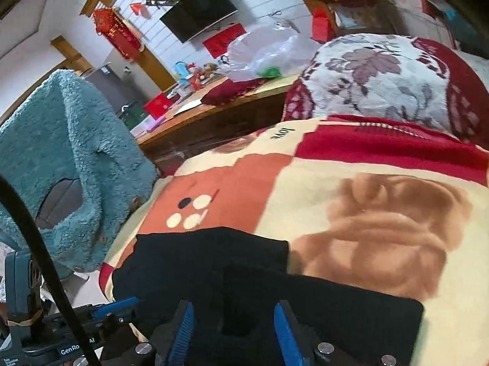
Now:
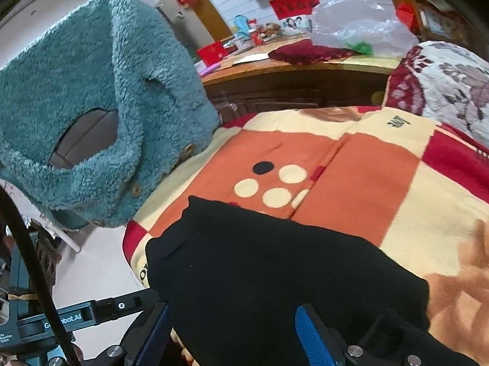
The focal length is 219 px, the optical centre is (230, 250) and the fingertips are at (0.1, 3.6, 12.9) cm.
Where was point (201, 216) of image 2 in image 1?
[145, 245]
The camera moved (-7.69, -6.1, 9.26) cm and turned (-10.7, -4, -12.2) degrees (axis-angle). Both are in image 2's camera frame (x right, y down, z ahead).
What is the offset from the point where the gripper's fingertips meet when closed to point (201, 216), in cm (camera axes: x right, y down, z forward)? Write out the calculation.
In image 1: (145, 245)
Lens distortion: too large to triangulate
Depth by eye ≈ 25.6 cm
Right of the camera = (x − centre x) × depth ÷ focal length = (201 − 230) × 25.6 ÷ 219 = -3.4 cm
Down from the camera = (y − centre y) × depth ÷ focal length = (216 − 250) × 25.6 ÷ 219 = -4.0 cm
From the fingertips = (right, down, depth) − fingertips = (-3.4, -4.0, 25.6) − (0.1, 3.6, 12.9) = (-3.5, -7.6, 12.7) cm
Between the fingers? no
